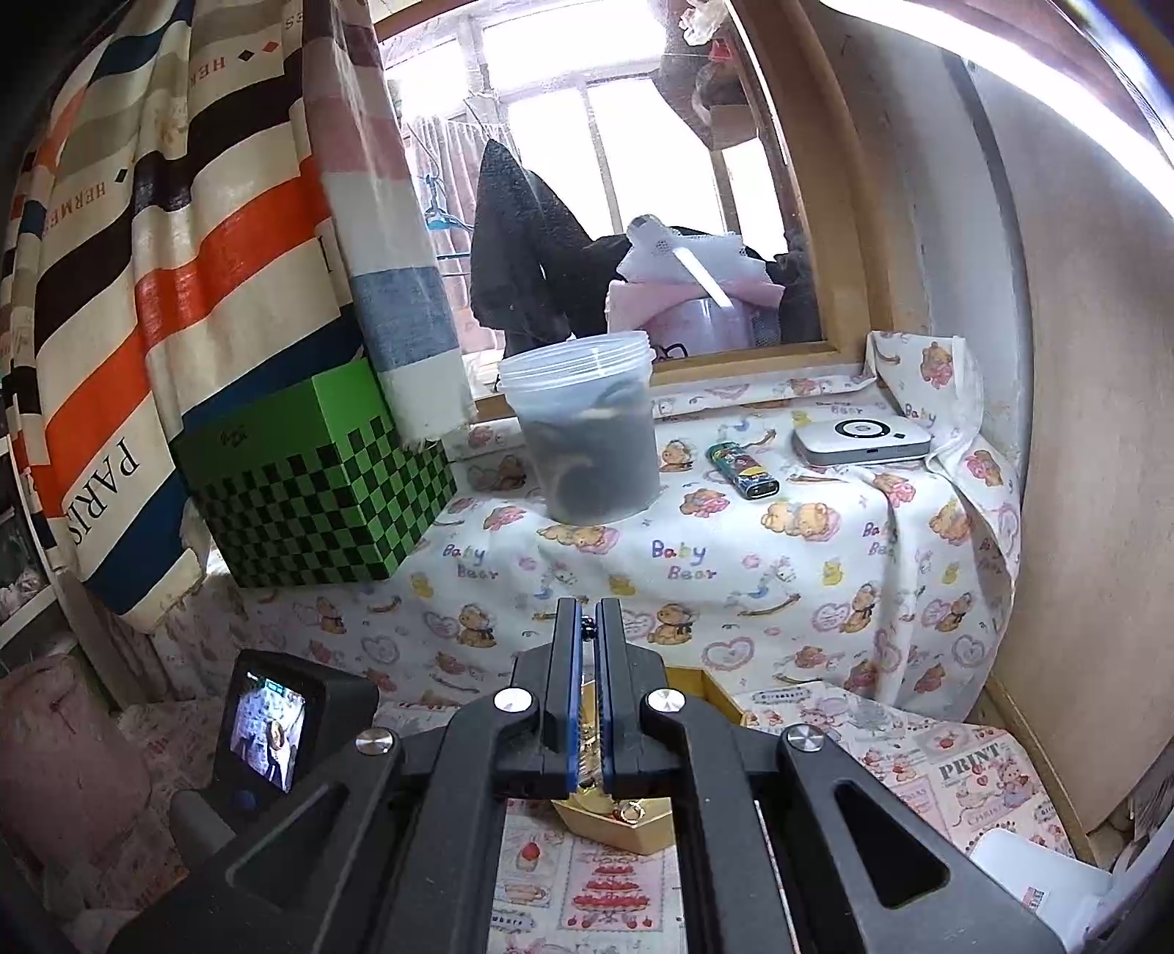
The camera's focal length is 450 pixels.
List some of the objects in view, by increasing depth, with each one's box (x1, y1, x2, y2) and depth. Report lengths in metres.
green checkered box: [173, 359, 455, 587]; 0.234 m
clear plastic bucket: [499, 331, 660, 526]; 0.243 m
white electronic device: [794, 415, 931, 466]; 0.254 m
black jacket: [470, 140, 627, 354]; 0.547 m
blue clothes hanger: [418, 137, 473, 234]; 0.756 m

